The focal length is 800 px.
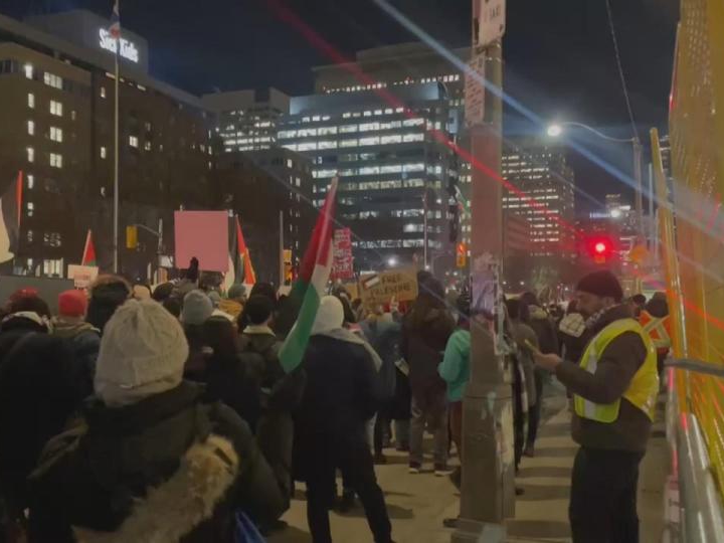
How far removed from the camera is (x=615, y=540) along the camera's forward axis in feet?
15.7

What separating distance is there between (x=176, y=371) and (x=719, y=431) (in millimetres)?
1662

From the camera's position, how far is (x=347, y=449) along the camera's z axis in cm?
586

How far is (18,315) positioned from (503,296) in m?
4.30

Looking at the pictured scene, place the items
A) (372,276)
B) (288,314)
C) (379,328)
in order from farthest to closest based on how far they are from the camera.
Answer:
(372,276)
(379,328)
(288,314)

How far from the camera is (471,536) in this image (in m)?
6.41

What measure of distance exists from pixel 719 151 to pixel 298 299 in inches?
165

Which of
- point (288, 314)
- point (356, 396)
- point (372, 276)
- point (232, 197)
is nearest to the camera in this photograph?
point (356, 396)

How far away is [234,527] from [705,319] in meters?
1.77

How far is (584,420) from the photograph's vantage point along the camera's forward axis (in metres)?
4.69

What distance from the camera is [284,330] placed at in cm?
749

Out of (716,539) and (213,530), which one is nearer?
(716,539)

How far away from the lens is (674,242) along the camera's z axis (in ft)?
19.1

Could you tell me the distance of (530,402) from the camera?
9.82 metres

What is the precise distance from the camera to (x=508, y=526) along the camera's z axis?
7288 millimetres

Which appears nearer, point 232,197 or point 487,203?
point 487,203

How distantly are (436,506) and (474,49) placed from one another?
14.3 feet

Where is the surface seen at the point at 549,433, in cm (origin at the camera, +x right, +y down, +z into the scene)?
(285, 247, 1232)

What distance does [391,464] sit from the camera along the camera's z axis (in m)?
9.89

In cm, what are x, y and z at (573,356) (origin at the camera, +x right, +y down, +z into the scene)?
(146, 59, 562)

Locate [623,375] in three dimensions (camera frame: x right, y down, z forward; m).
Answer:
(1.45, 0.58, 4.50)

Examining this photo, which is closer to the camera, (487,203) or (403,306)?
(487,203)

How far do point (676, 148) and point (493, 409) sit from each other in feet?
9.32
